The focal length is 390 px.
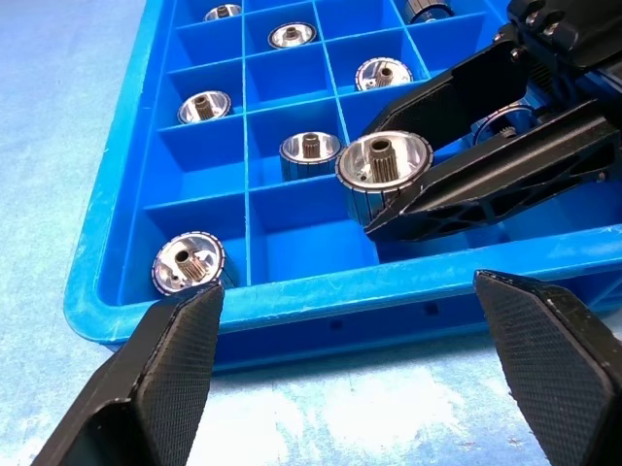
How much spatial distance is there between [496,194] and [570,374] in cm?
5.9

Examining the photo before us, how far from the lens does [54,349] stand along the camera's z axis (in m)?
0.186

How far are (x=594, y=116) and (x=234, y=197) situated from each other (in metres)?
0.135

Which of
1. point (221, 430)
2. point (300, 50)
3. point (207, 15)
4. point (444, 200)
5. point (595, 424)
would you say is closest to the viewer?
point (595, 424)

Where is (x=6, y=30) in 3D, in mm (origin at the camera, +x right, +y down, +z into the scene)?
(-306, -207, 377)

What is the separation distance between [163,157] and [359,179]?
125 millimetres

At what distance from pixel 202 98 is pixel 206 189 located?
58 millimetres

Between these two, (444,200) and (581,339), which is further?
(444,200)

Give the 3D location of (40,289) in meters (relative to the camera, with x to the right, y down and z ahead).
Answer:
(-0.149, 0.029, 0.207)

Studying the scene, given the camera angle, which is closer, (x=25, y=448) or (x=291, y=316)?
(x=291, y=316)

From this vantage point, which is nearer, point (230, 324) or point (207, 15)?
point (230, 324)

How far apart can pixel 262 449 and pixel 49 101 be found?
0.311 meters

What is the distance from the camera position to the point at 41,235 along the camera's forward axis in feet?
0.749

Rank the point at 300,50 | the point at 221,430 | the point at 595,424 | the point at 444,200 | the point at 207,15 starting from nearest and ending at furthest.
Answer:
1. the point at 595,424
2. the point at 444,200
3. the point at 221,430
4. the point at 300,50
5. the point at 207,15

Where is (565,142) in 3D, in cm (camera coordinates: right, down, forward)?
(7.3, -2.7, 10.9)

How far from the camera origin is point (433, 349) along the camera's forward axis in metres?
0.160

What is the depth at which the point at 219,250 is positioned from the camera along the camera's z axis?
6.78 inches

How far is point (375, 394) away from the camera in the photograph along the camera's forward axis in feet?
0.507

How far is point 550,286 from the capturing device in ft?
0.263

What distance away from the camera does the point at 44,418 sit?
168 millimetres

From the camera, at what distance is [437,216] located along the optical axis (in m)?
0.121

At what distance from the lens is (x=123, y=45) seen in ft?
1.092

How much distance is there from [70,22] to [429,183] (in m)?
0.420
